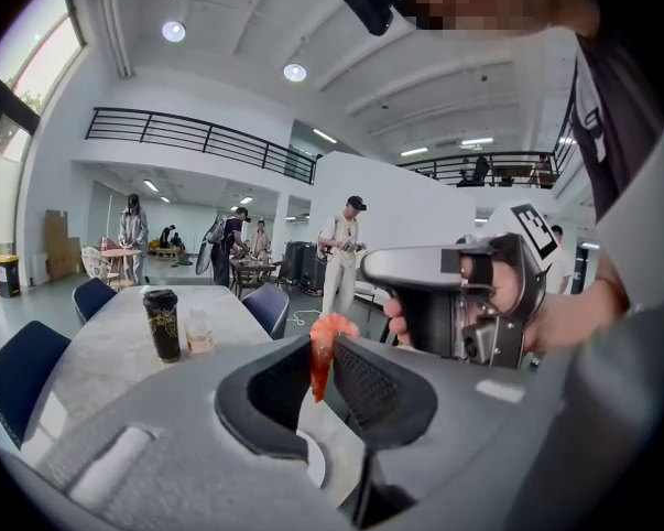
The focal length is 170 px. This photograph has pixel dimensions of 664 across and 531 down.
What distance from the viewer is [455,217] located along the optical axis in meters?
2.052

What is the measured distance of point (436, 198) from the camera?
2211 mm

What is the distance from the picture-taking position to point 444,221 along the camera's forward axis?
2165mm

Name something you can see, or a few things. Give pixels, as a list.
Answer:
- plate (311, 458)
- shrimp (324, 353)

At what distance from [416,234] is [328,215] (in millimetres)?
2084

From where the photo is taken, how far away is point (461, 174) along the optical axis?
3.214 meters

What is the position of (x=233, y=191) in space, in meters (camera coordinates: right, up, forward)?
(-2.705, 2.047, 3.916)

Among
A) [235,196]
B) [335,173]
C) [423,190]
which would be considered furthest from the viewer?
[235,196]

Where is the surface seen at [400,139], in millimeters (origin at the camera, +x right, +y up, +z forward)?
(2880, 5149, 5561)

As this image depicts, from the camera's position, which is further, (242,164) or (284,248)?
(284,248)

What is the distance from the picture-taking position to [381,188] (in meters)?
2.856

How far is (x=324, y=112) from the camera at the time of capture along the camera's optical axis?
4.143 metres

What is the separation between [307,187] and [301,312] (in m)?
3.414

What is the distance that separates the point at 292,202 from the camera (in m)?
4.676

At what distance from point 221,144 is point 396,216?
4099mm

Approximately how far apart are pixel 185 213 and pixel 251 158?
15.168 feet

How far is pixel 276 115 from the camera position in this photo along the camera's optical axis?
132.11 inches

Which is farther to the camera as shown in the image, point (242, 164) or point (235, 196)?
point (235, 196)
